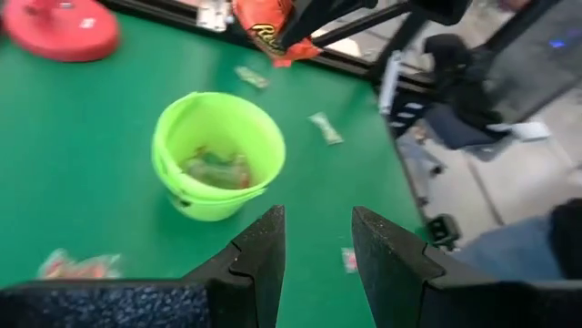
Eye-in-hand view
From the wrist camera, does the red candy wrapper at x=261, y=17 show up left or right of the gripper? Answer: left
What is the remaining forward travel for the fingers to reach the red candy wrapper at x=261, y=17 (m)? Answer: around 0.112 meters
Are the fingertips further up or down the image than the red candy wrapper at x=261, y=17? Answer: down
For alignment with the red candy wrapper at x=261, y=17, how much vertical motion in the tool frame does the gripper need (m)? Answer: up by 0.081 meters
